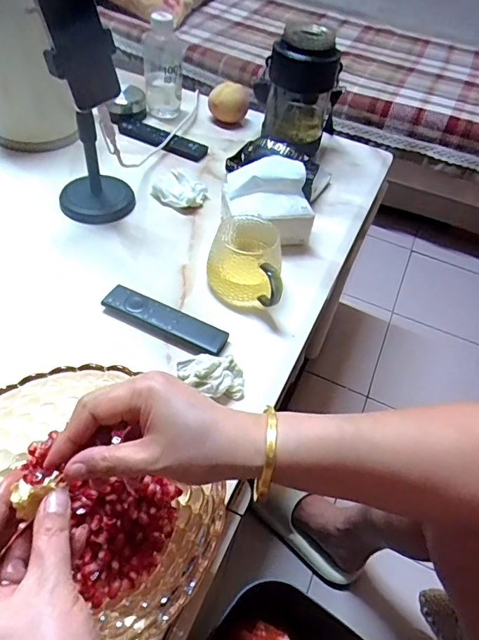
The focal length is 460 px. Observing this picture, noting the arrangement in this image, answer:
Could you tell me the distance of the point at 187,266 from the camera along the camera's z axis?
64.2cm

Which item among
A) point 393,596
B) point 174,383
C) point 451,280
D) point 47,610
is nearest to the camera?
point 47,610

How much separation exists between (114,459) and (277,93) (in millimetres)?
706

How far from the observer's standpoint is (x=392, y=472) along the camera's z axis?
0.324m

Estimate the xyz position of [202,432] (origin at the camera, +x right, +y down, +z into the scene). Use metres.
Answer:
(-0.024, 0.074, 0.303)

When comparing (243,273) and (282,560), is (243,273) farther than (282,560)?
No

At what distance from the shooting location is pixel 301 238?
670mm

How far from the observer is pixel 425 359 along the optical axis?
124.1cm

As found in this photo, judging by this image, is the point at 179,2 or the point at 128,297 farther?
the point at 179,2

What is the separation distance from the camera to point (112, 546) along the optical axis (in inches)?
14.45

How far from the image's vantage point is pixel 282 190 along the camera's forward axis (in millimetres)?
640

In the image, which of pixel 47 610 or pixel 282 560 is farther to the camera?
pixel 282 560

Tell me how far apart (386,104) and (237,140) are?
0.624 m

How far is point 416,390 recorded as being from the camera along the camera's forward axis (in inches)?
49.45

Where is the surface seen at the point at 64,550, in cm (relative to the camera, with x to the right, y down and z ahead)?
(-10.0, 13.2, 26.2)

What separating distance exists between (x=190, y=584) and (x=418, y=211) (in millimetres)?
1410

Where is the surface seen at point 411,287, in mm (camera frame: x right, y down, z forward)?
(543, -103, 1450)

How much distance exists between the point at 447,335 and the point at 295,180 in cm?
79.7

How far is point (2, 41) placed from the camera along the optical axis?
673mm

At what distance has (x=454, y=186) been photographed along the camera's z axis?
137.3cm

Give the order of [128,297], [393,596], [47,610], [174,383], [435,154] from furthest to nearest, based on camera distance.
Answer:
1. [435,154]
2. [393,596]
3. [128,297]
4. [174,383]
5. [47,610]

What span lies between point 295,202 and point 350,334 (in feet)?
2.255

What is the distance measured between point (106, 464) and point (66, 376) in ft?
0.505
